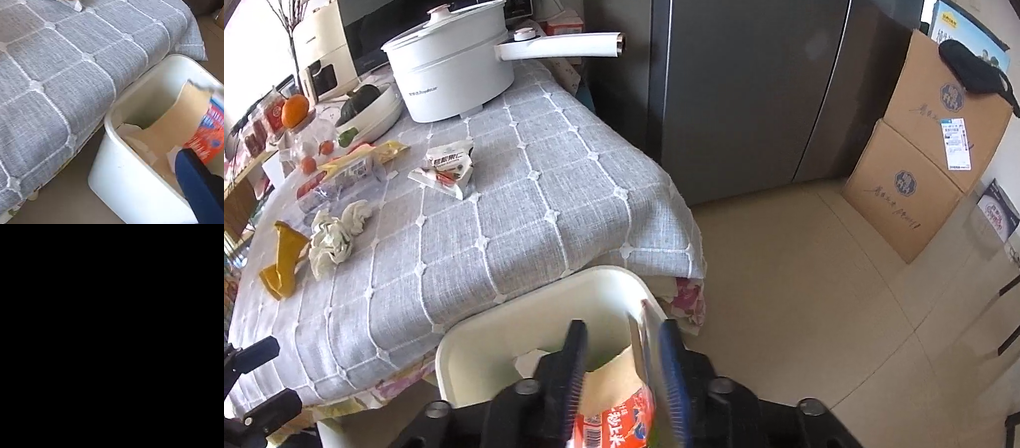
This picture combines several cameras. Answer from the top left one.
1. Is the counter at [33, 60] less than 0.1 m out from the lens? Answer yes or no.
No
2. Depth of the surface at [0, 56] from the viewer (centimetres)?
23.5 cm
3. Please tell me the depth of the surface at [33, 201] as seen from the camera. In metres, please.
0.443 m
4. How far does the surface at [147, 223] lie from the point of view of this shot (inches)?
15.3 in
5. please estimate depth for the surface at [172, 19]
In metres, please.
0.351 m
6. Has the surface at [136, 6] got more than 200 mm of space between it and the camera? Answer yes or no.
Yes
